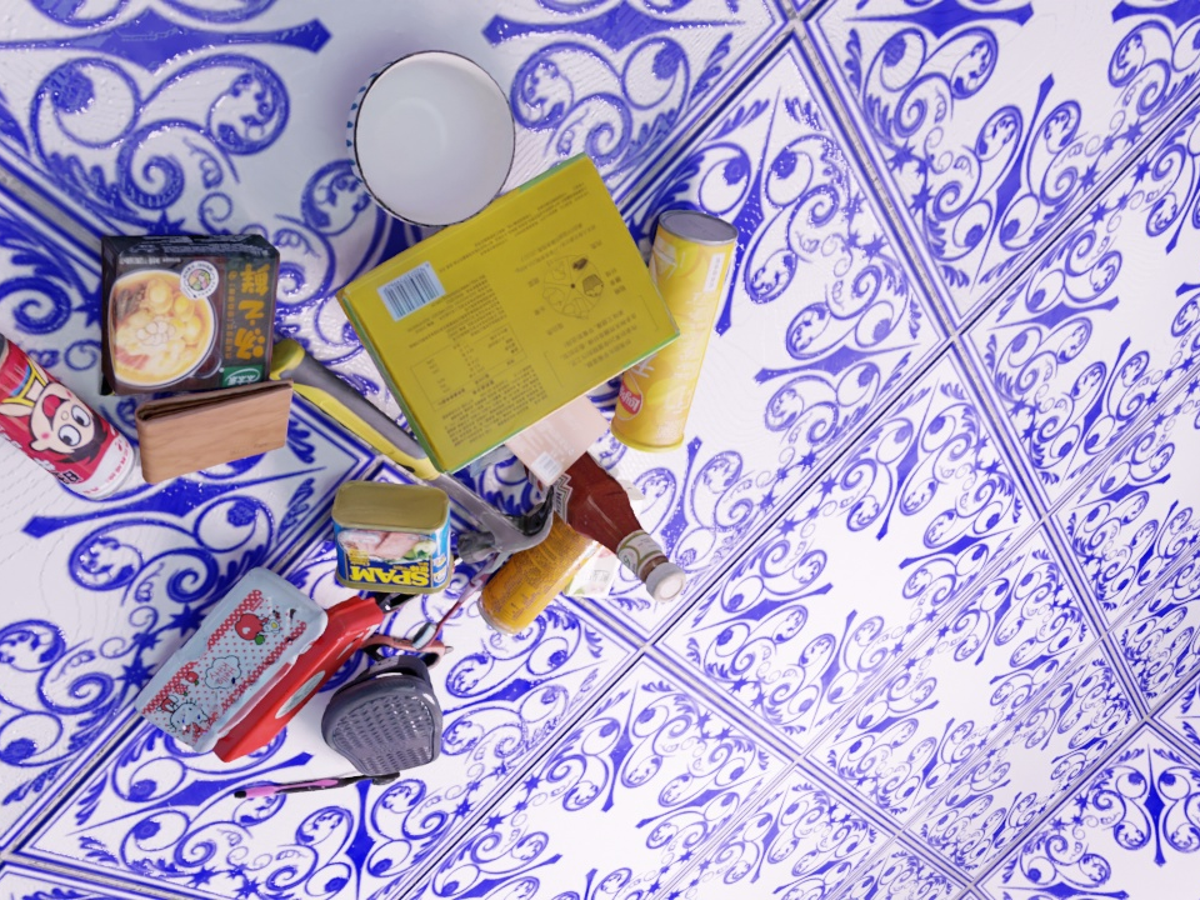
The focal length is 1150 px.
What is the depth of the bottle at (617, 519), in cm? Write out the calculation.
Edges: (563, 474), (680, 591)
True span ≈ 14.7 cm
Span in the image = √((680 - 563)² + (591 - 474)²) = 165 px
Depth = focal length × true span / span in the image = 1150 × 14.7 / 165 = 102.5 cm
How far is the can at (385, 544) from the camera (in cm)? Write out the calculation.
Edges: (334, 537), (450, 537)
True span ≈ 9.9 cm
Span in the image = 450 - 334 = 116 px
Depth = focal length × true span / span in the image = 1150 × 9.9 / 116 = 98.1 cm
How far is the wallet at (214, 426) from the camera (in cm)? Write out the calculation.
Edges: (139, 445), (289, 416)
True span ≈ 11.3 cm
Span in the image = √((289 - 139)² + (445 - 416)²) = 153 px
Depth = focal length × true span / span in the image = 1150 × 11.3 / 153 = 84.9 cm
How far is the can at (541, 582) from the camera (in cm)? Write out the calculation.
Edges: (487, 624), (578, 533)
True span ≈ 12.4 cm
Span in the image = √((578 - 487)² + (624 - 533)²) = 129 px
Depth = focal length × true span / span in the image = 1150 × 12.4 / 129 = 110.5 cm
